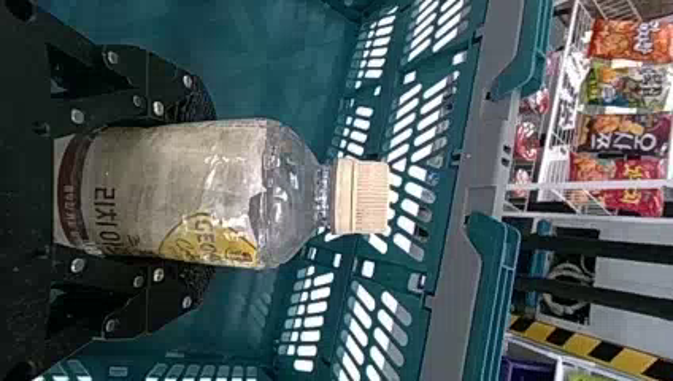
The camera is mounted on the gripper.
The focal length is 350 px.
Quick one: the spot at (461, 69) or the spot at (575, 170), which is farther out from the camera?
The spot at (575, 170).
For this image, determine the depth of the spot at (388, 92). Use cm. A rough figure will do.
About 33 cm.
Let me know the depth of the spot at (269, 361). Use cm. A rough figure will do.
About 36 cm.
